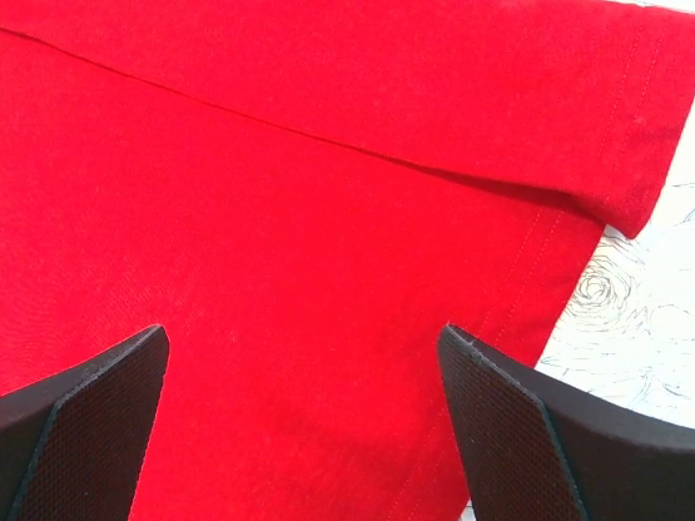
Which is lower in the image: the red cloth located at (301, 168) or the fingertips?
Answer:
The fingertips.
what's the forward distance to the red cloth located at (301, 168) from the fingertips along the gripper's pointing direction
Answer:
8.5 cm.
